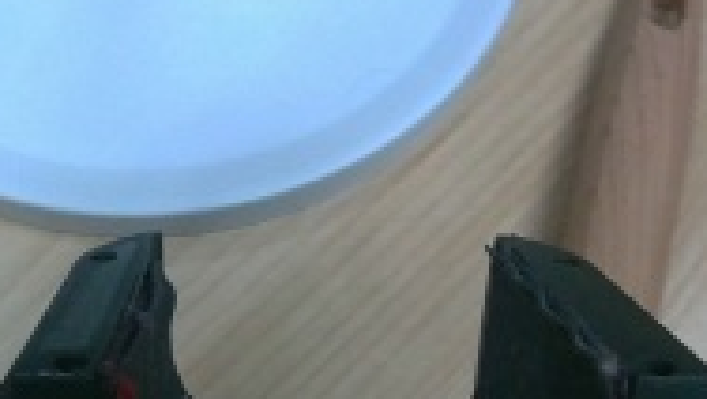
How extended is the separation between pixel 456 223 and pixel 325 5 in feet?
0.216

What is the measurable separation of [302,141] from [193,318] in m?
0.050

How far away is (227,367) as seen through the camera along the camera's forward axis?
18.4cm

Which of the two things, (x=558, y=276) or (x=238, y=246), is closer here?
(x=558, y=276)

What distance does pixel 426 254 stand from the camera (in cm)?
20.2

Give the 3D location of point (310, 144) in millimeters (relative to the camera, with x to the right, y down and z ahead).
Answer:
(-11, -13, 199)

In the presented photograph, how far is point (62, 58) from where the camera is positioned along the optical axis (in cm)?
20.0

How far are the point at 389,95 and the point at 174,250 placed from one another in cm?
6.5

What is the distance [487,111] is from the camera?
221 mm

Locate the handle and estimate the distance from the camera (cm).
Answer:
[637, 122], 20.3 cm

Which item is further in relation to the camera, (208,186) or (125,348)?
(208,186)

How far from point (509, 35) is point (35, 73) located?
4.92 inches

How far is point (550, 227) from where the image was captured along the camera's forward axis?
0.210 meters

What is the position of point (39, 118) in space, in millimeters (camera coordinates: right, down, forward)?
(-76, -20, 192)

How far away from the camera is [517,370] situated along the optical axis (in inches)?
3.76

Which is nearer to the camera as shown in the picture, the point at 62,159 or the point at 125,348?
the point at 125,348

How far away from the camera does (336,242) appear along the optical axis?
200 mm

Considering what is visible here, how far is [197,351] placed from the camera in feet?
0.606
